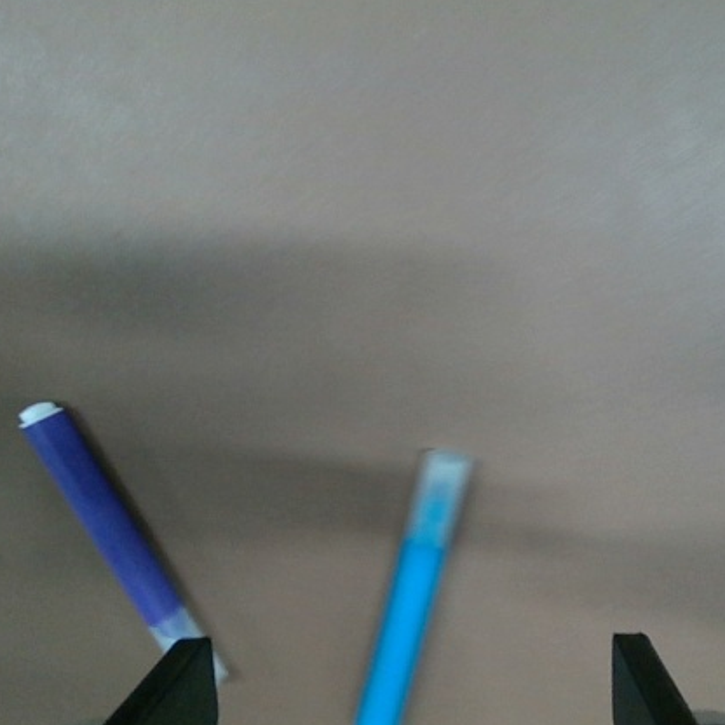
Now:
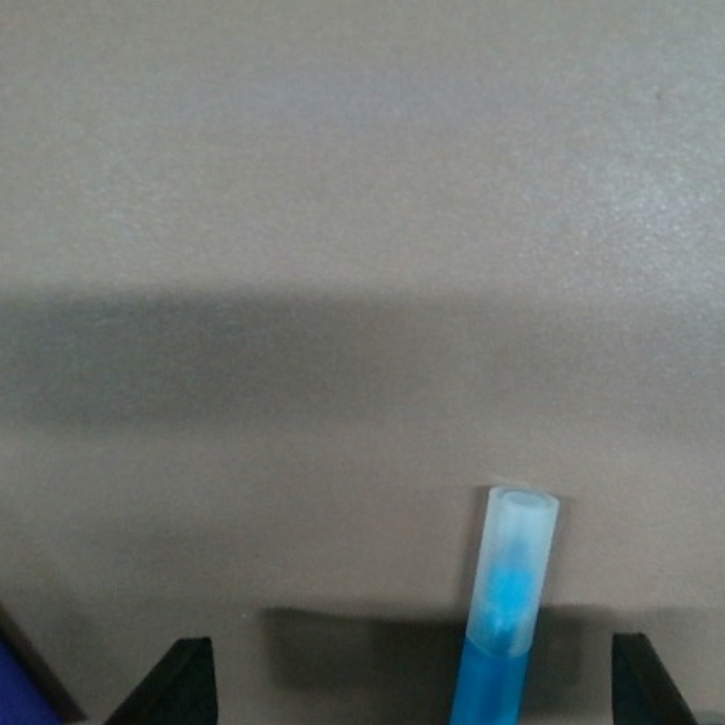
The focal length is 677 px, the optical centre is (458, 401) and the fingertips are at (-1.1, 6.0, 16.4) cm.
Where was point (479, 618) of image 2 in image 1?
[415, 525]
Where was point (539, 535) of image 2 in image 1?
[455, 481]
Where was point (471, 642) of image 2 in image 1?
[407, 539]
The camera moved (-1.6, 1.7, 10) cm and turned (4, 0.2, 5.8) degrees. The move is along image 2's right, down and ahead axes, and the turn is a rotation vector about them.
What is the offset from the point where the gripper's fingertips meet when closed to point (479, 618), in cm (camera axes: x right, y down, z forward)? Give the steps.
In image 1: (415, 525)
Lens distortion: small
Without the rotation = (415, 525) rotated by (-4, -0.2, -5.8) degrees = (427, 578)
Disparity in x = 427 - 479 = -52 px
Pixels from centre = 427 - 458 = -31 px
Depth = (focal length * move right - pixels from centre * move ahead) / disparity = (677 * (-1.6) - (-31) * 10) / (-52) = (-1083.2 - (-310)) / (-52) = -773.2 / (-52) = 14.9 cm
Right of the camera = (x - centre x) * depth / focal length = (479 - 458) * 14.9 / 677 = 0.5 cm
Down from the camera = (y - centre y) * depth / focal length = (618 - 401) * 14.9 / 677 = 4.8 cm
Offset = (right, down, depth) - fingertips = (0.5, 4.8, 14.9) - (-1.1, 6.0, 16.4) = (1.6, -1.2, -1.5) cm
Between the fingers? maybe
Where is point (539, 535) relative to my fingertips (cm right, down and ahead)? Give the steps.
In image 1: (455, 481)
Lens distortion: small
Without the rotation = (455, 481) rotated by (-4, -0.2, -5.8) degrees = (463, 529)
Disparity in x = 463 - 539 = -76 px
Pixels from centre = 463 - 458 = 5 px
Depth = (focal length * move right - pixels from centre * move ahead) / disparity = (677 * (-1.6) - 5 * 10) / (-76) = (-1083.2 - 50) / (-76) = -1133.2 / (-76) = 14.9 cm
Right of the camera = (x - centre x) * depth / focal length = (539 - 458) * 14.9 / 677 = 1.8 cm
Down from the camera = (y - centre y) * depth / focal length = (535 - 401) * 14.9 / 677 = 2.9 cm
Offset = (right, down, depth) - fingertips = (1.8, 2.9, 14.9) - (-1.1, 6.0, 16.4) = (2.9, -3.1, -1.5) cm
Between the fingers? no
